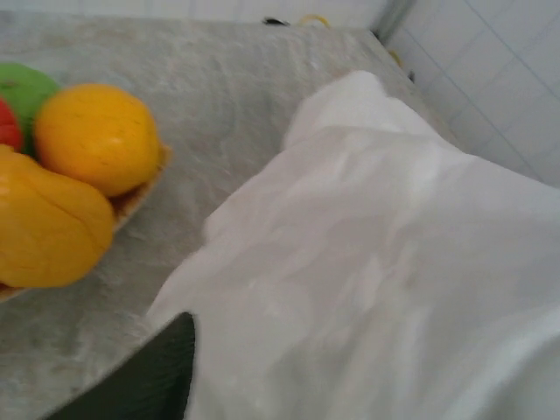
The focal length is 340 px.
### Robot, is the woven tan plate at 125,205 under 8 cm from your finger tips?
no

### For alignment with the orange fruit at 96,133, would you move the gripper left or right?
Confirmed: left.

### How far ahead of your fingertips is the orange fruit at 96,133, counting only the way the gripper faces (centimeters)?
The orange fruit at 96,133: 13.9 cm.

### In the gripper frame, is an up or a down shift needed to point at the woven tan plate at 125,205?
You'd move down.

